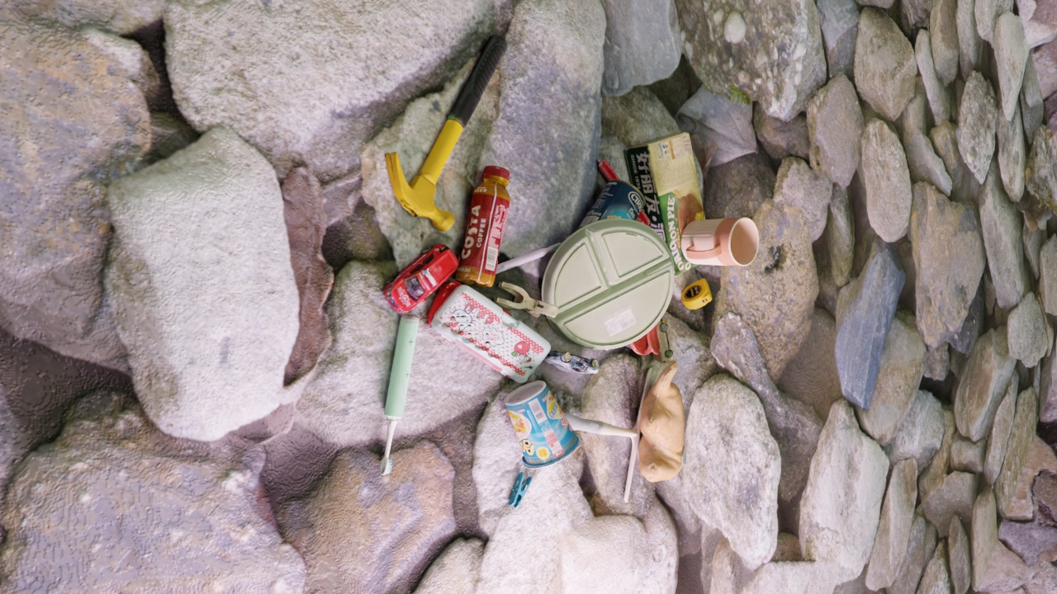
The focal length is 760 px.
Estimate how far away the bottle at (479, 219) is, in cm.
111.1
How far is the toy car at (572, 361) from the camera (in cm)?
123.4
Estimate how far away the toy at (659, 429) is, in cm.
133.5
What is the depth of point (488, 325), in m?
1.088
